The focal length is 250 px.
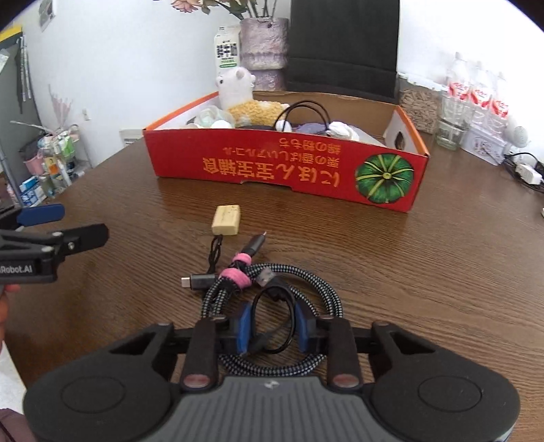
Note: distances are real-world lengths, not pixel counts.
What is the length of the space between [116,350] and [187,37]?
0.956m

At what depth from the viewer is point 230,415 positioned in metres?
0.040

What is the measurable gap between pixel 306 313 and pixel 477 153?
0.565 meters

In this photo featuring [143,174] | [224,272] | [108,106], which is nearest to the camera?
[224,272]

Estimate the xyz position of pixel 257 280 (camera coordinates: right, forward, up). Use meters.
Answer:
(-0.009, 0.161, -0.038)

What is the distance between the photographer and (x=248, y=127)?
38.4cm

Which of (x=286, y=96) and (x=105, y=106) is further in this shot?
(x=105, y=106)

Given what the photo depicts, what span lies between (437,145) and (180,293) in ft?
1.722

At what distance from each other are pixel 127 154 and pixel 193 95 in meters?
0.532

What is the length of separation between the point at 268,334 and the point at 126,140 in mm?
1359

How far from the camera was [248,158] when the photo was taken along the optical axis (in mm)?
265

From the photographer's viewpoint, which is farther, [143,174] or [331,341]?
[143,174]

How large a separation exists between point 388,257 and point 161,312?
7.47 inches

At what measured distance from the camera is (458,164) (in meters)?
0.367

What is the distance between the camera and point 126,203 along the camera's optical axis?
28.3 centimetres

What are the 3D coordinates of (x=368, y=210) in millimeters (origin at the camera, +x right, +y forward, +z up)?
(100, 252, 12)

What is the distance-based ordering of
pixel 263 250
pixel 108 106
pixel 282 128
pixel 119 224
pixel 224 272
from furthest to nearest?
pixel 108 106 > pixel 282 128 > pixel 119 224 > pixel 263 250 > pixel 224 272

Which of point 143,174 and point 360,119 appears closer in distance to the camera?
point 143,174

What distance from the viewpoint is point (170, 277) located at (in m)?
0.192

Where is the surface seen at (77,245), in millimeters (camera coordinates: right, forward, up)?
(-133, 136, -13)

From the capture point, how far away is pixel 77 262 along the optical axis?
0.207 metres

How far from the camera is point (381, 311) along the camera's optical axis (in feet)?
0.534

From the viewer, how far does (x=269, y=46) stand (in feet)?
1.687
